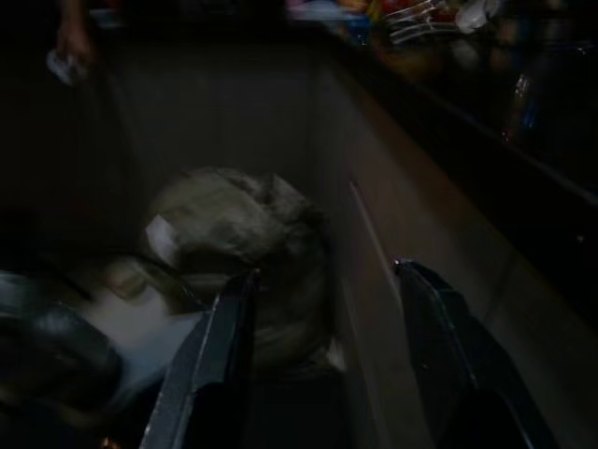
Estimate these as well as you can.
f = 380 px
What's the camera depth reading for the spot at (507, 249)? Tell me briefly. Close to 23.7 cm.
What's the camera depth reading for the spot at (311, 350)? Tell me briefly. Close to 97.8 cm.
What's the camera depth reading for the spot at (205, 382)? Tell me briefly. Close to 6.8 cm.
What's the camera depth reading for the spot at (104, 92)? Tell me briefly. Close to 100.9 cm.
